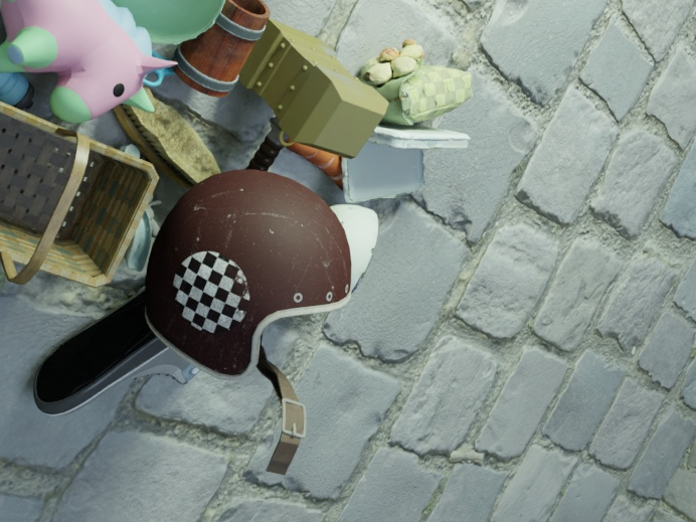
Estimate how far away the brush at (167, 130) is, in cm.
111.2
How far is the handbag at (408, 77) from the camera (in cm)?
131.4
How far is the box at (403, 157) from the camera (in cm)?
132.8
